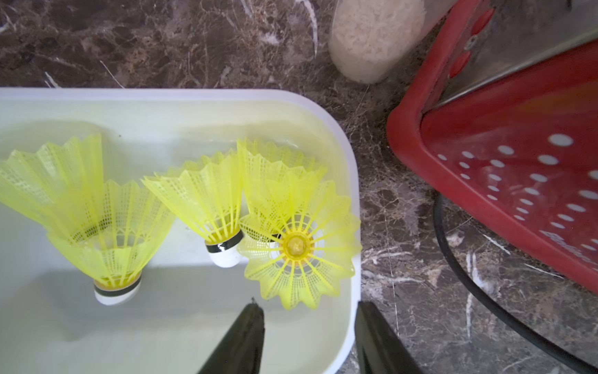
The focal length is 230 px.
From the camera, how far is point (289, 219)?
161 mm

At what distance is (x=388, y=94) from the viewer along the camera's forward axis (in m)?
0.20

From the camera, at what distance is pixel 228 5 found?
191 mm

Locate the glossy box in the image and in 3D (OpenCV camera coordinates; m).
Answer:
(158, 96), at (-0.075, -0.045, 0.127)

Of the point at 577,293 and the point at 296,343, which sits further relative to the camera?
the point at 577,293

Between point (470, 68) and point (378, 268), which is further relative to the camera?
point (378, 268)

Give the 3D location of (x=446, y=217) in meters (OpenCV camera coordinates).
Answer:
(0.130, 0.025, 0.199)

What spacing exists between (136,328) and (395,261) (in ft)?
0.70

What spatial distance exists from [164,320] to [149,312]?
13mm

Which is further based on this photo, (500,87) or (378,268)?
(378,268)

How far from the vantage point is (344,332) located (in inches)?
5.31

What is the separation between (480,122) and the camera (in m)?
0.11

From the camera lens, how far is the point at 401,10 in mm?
153

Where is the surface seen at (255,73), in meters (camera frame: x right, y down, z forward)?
(-0.036, -0.088, 0.193)

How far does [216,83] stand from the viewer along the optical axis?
0.19 meters

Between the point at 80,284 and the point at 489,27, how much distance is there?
324mm

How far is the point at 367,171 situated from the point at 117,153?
0.20 meters

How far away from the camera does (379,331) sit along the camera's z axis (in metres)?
0.07
